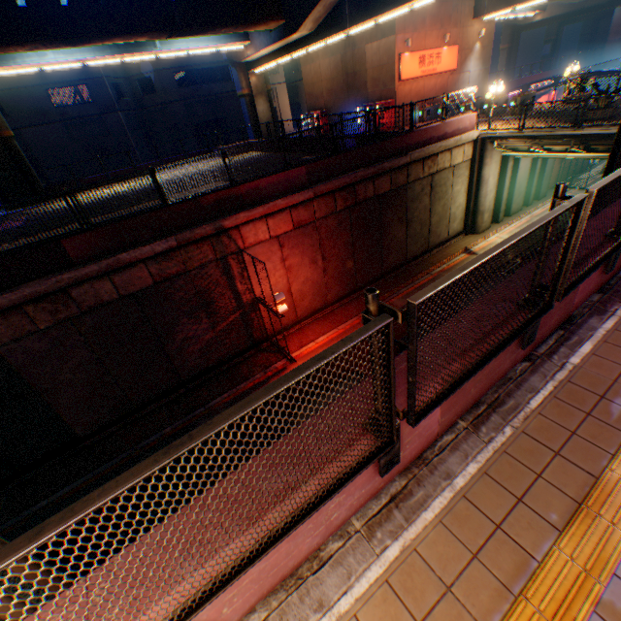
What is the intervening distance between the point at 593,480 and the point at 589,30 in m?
93.5

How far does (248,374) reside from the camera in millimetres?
13688

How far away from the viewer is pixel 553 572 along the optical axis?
241 centimetres

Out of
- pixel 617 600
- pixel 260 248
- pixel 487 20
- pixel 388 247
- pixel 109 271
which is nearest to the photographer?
pixel 617 600

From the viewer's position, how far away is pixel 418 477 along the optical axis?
3.12 metres

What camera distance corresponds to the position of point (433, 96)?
25812mm

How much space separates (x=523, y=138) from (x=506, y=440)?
19.3 meters

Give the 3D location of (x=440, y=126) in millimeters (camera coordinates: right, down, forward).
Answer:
(6897, -9790, 16531)

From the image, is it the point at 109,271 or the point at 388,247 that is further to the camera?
the point at 388,247

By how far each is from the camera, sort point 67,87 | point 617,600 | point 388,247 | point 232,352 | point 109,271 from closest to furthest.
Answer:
point 617,600 → point 109,271 → point 232,352 → point 388,247 → point 67,87

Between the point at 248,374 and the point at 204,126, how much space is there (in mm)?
40829

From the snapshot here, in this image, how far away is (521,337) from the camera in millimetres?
3762

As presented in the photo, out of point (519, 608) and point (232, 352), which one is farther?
point (232, 352)

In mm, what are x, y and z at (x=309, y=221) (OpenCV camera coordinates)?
(-65, -3976, 13906)

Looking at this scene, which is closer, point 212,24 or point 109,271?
point 109,271

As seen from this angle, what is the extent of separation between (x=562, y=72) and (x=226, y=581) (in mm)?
63891

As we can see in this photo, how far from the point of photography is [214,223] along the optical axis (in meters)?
11.4

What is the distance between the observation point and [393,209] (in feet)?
54.7

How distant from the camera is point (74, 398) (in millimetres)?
11164

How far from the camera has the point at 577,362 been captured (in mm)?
3980

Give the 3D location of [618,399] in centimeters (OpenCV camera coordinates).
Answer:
(346, 100, 348)

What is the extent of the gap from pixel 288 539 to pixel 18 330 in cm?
1129

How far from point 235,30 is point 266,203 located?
643 inches
